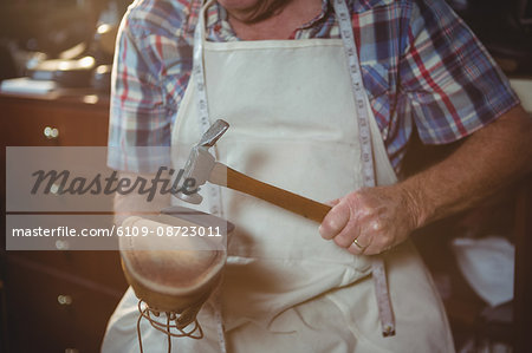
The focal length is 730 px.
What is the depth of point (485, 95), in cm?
104.8
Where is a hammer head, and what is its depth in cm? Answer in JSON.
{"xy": [202, 159], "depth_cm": 90.8}
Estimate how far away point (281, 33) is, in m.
1.101
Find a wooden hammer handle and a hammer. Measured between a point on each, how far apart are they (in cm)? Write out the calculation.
Wooden hammer handle: at (268, 193), depth: about 95.9 cm
Hammer: at (241, 181), depth: about 94.5 cm
Offset in the image plane: about 3.9 cm
Depth offset = 95.9 - 94.5 = 1.4 cm
Straight-line distance = sqrt(offset in the image plane^2 + depth offset^2) = sqrt(3.9^2 + 1.4^2) = 4.1 cm
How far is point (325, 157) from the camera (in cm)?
107.3
